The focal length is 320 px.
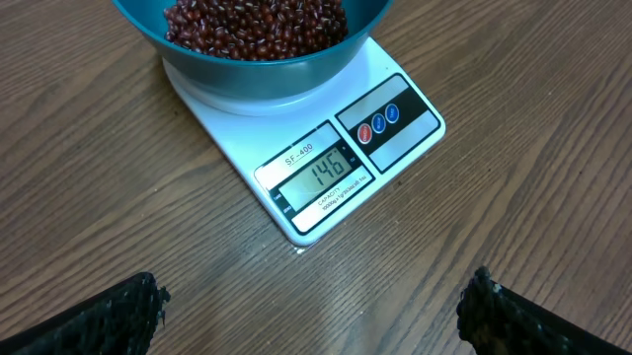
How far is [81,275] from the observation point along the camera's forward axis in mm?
206

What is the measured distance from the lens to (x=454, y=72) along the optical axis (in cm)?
28.8

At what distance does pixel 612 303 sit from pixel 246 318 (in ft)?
0.86

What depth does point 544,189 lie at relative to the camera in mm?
258

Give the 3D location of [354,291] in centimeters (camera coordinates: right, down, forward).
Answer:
(2.5, 7.7, 21.8)

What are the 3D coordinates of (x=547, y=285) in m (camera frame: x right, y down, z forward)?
(0.168, 0.079, 0.233)

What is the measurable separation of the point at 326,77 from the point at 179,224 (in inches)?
5.53

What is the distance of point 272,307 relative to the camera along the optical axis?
8.28 inches

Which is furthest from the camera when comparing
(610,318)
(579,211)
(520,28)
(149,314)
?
(520,28)

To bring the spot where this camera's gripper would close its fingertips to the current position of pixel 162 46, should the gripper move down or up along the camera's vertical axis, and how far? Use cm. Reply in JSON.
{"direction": "up", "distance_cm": 9.8}

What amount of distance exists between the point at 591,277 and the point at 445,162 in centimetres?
13.6

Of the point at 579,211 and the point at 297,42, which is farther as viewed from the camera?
the point at 579,211

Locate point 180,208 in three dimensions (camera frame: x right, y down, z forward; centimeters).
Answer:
(-9.7, 2.1, 22.6)

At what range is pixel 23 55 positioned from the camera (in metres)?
0.25

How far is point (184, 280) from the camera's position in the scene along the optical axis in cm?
21.1

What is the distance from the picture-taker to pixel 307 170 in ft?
0.74

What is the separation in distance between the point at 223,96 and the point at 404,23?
195mm

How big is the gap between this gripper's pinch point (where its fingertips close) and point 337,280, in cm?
13.1

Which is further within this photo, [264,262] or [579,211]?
[579,211]

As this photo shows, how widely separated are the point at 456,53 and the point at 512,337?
0.28 m

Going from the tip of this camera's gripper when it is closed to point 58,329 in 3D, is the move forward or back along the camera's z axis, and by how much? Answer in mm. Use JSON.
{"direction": "back", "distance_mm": 34}

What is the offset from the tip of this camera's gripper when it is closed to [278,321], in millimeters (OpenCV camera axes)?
(-24, 60, 113)

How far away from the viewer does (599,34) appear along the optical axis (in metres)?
0.32

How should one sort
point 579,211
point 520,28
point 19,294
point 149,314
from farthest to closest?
point 520,28
point 579,211
point 19,294
point 149,314

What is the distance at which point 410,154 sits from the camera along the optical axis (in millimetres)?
240

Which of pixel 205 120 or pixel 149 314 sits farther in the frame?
pixel 205 120

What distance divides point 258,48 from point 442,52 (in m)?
0.18
